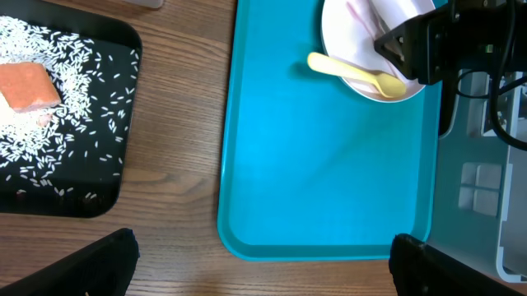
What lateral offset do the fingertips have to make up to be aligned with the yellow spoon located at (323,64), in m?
About 0.068 metres to the right.

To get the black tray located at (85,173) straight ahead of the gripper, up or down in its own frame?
Move the gripper down.

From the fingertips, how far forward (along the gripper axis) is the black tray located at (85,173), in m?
Still 0.163 metres.

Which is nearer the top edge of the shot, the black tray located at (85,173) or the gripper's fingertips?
The black tray located at (85,173) is nearer the top of the shot than the gripper's fingertips.

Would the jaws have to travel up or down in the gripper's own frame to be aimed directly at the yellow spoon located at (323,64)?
Go up.

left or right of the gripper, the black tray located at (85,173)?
Left, I think.

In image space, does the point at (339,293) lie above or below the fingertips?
In the 2D image, the point at (339,293) is below the fingertips.

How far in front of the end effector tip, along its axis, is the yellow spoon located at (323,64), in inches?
About 9.8 inches.

